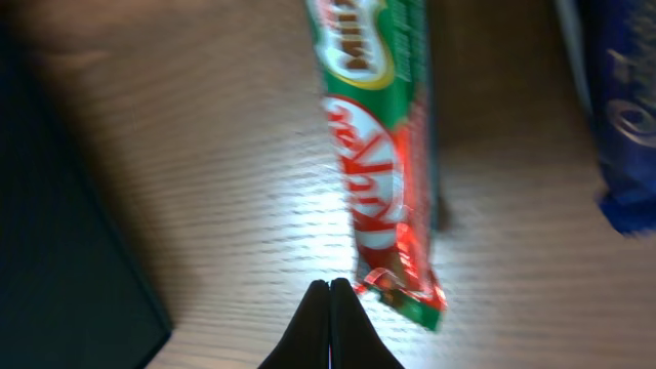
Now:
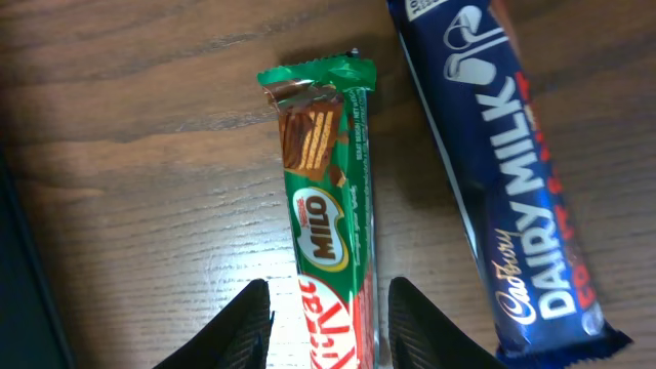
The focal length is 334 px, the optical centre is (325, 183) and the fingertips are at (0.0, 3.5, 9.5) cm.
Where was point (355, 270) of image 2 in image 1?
[403, 87]
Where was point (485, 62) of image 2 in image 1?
out of view
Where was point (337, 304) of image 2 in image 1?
[379, 135]
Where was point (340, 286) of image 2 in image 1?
[383, 110]
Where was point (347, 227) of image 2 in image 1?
[391, 22]
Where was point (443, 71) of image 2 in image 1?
out of view
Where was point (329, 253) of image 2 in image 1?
[367, 65]
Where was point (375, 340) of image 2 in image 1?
[430, 197]
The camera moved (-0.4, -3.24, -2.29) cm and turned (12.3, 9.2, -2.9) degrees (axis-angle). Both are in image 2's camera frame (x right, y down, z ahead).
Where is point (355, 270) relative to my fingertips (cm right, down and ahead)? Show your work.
Same point in image 1: (403, 87)
Lens distortion: small
Corrected for the turn = (403, 87) rotated by (-12.3, -9.2, 2.9) degrees = (349, 165)
Shift in y = 165 - 270 = -105 px
Pixels from centre = 165 - 183 = -18 px
Depth = (focal length * move down - pixels from centre * move ahead) / shift = (334 * (-3.24) - (-18) * (-2.29)) / (-105) = (-1082.16 - 41.22) / (-105) = -1123.38 / (-105) = 10.7 cm
Right of the camera = (x - centre x) * depth / focal length = (355 - 325) * 10.7 / 334 = 1.0 cm
Down from the camera = (y - centre y) * depth / focal length = (270 - 183) * 10.7 / 334 = 2.8 cm
Offset = (right, down, depth) - fingertips = (1.0, 2.8, 10.7) - (0.0, 3.5, 9.5) = (1.0, -0.7, 1.2) cm
Would the fingertips close on that exact spot? maybe
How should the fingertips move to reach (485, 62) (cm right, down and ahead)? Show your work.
Same point in image 1: out of view, so can't triangulate
Depth ~ 8.9 cm
Right of the camera = (x - centre x) * depth / focal length = (485 - 325) * 8.9 / 334 = 4.3 cm
Down from the camera = (y - centre y) * depth / focal length = (62 - 183) * 8.9 / 334 = -3.2 cm
Offset = (right, down, depth) - fingertips = (4.3, -3.2, 8.9) - (0.0, 3.5, 9.5) = (4.3, -6.7, -0.6) cm
Would the fingertips close on that exact spot? no
